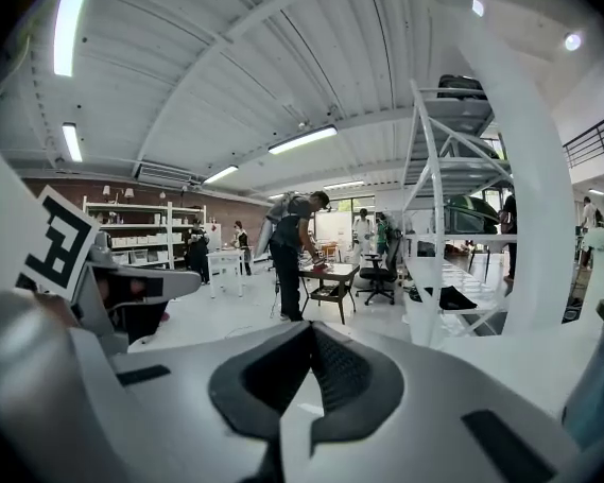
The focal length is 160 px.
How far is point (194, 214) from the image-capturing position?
4271mm

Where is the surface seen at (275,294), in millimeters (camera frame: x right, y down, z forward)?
(-489, 962, 2822)

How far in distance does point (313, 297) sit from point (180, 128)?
3.41 meters

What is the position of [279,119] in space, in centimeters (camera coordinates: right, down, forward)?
(-37.9, -194.6, 221.3)

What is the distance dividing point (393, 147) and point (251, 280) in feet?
14.46

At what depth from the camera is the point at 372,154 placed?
320.9 centimetres

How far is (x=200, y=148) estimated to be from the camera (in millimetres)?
2760

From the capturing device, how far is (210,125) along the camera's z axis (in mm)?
2164

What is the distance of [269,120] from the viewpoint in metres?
2.22

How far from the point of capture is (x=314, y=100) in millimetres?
1793

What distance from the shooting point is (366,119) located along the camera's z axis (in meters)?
1.98

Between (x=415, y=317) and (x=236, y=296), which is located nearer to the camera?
(x=415, y=317)

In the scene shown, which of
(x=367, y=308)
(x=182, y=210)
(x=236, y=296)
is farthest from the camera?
(x=182, y=210)

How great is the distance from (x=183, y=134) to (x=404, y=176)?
12.167ft

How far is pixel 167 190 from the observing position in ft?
12.45

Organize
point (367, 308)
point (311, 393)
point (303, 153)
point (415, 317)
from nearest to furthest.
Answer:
point (311, 393) < point (415, 317) < point (367, 308) < point (303, 153)

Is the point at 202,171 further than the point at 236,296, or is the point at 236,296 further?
the point at 202,171

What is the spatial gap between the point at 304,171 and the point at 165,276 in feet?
15.24

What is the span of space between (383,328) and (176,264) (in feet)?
15.89

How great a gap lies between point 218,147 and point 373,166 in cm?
362.8

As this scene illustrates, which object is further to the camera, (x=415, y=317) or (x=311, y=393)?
(x=415, y=317)

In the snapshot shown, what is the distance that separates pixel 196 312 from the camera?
2054mm

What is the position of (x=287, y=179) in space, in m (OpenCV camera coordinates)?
(-0.472, -1.907, 4.809)
